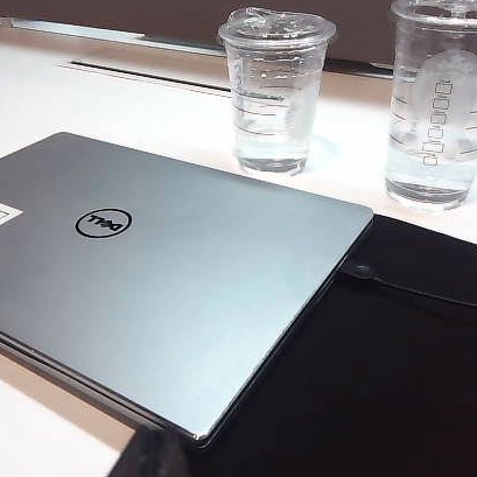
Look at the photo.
**Question:** If the tall cup seen at (453, 95) is pushed straight away from the mid-height cup seen at (274, 88), which way does the tall cup seen at (453, 95) slide in the image, right or left?
**Answer:** right

**Question:** Would at least one of these be false in the camera view: 'the tall cup seen at (453, 95) is left of the gripper', 'the gripper is right of the tall cup seen at (453, 95)'?
**Answer:** yes

**Question:** In the camera's view, which direction should the gripper travel to reach the mid-height cup seen at (274, 88), left or right?
**Answer:** right

